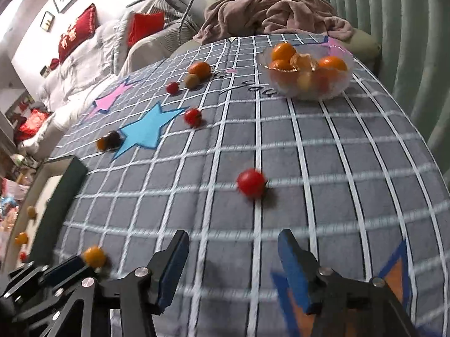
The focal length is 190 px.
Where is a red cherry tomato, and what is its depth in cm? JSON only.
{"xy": [252, 181], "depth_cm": 14.0}
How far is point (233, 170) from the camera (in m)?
0.171
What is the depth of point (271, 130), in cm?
19.0
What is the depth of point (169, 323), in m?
0.107
